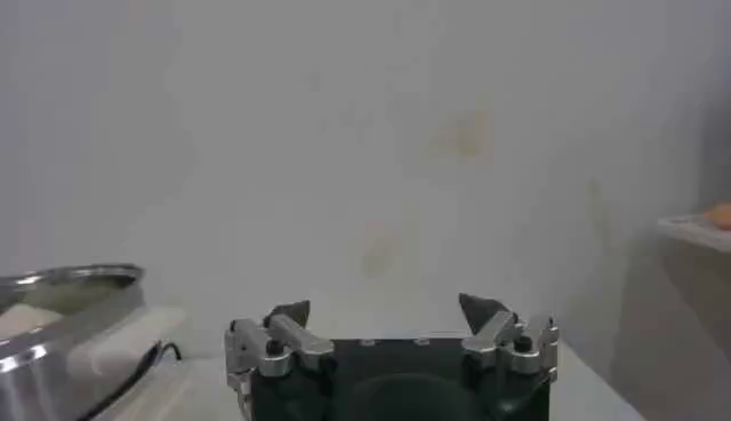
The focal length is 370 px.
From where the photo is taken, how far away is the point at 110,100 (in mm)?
575

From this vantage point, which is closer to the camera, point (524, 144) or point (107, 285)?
point (107, 285)

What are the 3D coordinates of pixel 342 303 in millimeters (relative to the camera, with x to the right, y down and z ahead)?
(-44, 147, 627)

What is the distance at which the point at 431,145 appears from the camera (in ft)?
1.93

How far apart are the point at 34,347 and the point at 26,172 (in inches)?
20.61

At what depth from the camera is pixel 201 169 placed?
1.942ft

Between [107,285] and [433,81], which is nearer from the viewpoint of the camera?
[107,285]

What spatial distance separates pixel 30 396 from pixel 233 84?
466mm

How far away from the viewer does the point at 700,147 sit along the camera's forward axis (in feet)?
1.92

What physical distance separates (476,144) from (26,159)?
0.72 metres

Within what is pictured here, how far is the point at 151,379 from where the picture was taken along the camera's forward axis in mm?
320

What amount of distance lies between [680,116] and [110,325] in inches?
30.99

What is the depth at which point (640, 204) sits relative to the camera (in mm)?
601

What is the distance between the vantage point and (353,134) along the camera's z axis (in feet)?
1.92

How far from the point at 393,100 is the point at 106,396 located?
49.4 centimetres

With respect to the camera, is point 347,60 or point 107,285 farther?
point 347,60

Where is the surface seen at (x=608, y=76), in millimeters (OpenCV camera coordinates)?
(371, -216, 570)

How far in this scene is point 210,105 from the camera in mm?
576

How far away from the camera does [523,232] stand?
609 millimetres

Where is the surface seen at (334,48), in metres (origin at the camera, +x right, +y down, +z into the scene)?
(-0.052, -0.253, 0.563)

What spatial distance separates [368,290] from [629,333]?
457 millimetres

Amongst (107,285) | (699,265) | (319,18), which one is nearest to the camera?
(107,285)

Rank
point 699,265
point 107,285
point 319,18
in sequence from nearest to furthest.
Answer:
point 107,285 < point 319,18 < point 699,265
